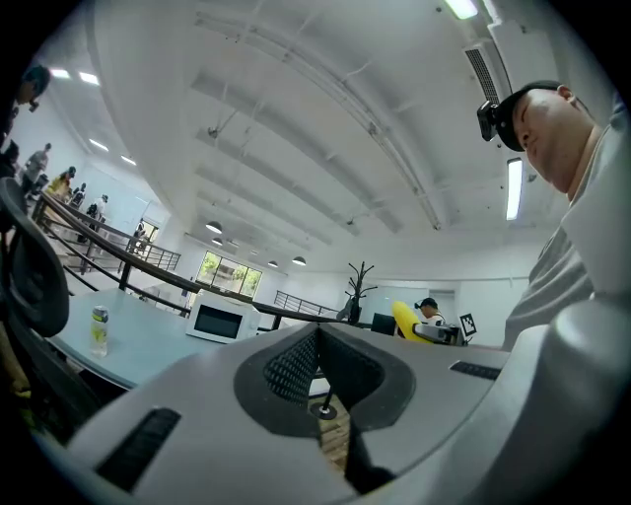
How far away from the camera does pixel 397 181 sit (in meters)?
2.61

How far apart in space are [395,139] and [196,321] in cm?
279.6

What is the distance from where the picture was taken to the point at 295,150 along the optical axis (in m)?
2.69

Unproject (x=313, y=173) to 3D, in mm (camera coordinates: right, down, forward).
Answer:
(-82, -1795, 3191)

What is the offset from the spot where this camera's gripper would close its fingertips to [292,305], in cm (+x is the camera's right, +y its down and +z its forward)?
(-107.2, 233.5, 614.5)

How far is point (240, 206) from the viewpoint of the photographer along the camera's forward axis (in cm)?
527.3

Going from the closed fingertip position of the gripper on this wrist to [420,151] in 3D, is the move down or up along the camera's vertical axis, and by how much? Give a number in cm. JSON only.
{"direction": "up", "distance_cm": 159.7}

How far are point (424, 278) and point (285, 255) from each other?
6.09 m

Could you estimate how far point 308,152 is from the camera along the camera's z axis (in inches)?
95.60

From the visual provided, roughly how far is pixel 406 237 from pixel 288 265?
17.791 feet

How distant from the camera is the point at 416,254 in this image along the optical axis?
3849 mm

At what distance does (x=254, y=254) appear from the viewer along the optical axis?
726.7 cm

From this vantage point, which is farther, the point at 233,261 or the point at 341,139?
the point at 233,261

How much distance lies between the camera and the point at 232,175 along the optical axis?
382.4 centimetres

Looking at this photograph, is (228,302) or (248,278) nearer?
(228,302)

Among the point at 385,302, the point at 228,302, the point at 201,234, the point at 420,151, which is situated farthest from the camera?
the point at 201,234

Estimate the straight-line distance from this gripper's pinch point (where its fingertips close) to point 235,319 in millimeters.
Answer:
956

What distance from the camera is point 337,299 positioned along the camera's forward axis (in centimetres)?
538.4

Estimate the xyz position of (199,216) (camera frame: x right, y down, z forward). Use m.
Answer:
(-5.695, -1.681, 6.062)

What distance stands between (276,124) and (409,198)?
9.961 feet

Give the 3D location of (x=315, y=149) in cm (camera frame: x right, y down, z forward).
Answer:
(-3.0, -190.6, 247.2)

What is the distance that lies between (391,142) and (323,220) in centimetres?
351.2

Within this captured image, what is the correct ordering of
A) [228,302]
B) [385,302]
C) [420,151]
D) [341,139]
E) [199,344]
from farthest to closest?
[385,302]
[341,139]
[420,151]
[228,302]
[199,344]

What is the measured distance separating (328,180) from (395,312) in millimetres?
3485

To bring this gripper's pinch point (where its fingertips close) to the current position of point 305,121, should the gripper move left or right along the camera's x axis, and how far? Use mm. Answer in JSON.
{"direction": "left", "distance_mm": 197}

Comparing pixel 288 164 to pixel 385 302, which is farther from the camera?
pixel 385 302

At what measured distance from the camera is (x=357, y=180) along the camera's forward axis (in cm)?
297.4
